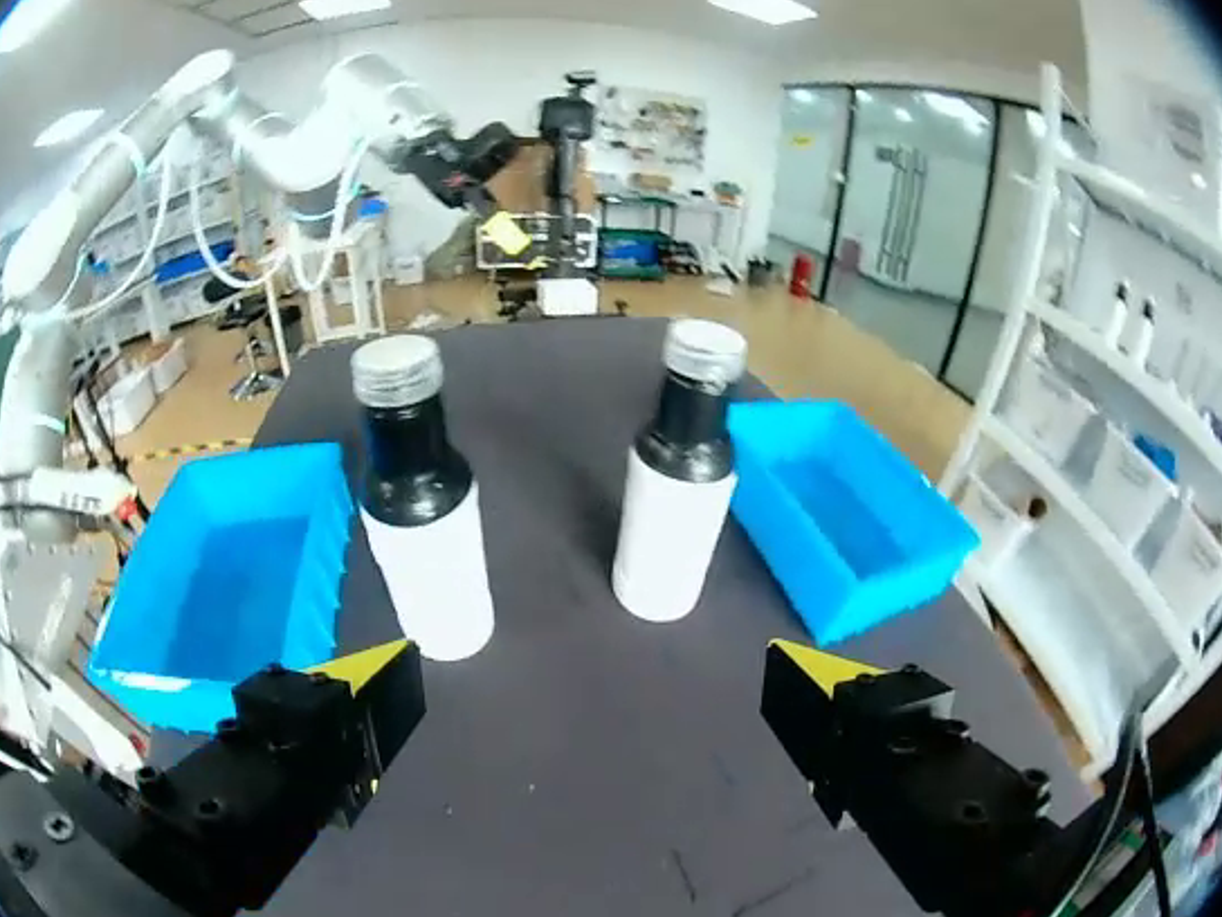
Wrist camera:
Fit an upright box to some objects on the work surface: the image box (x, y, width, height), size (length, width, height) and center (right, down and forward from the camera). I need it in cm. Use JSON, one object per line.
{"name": "black and white bottle", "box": [350, 335, 144, 326], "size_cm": [5.0, 4.9, 19.7], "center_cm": [-9.6, 4.4, 23.1]}

